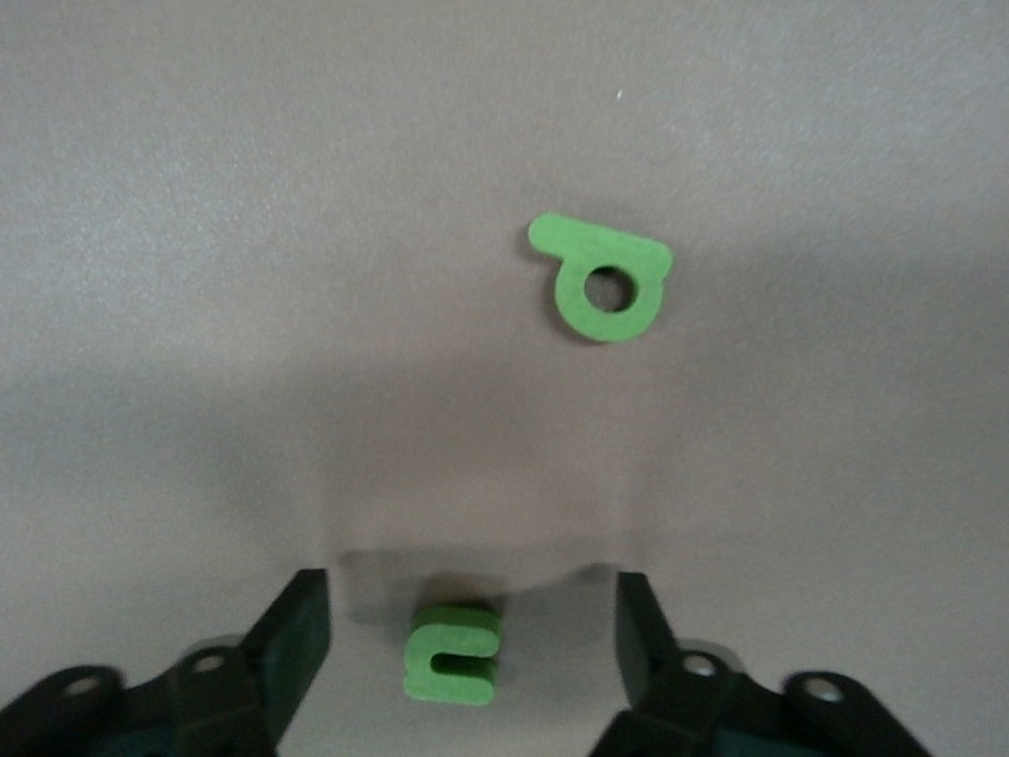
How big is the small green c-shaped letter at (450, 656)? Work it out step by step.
Physical size: about 2.4 cm
Opposite edges: (447, 702), (455, 608)
Size in pixels = sqrt((455 - 447)^2 + (702 - 608)^2) = 94 px
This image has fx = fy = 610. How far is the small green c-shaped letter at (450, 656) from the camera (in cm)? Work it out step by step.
Depth = focal length * physical size / size in pixels = 610 * 2.4 / 94 = 15.6 cm
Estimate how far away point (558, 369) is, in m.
0.15
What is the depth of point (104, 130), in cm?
13.8
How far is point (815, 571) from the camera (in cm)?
15.5
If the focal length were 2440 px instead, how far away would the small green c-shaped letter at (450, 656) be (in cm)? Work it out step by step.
Depth = focal length * physical size / size in pixels = 2440 * 2.4 / 94 = 62.3 cm
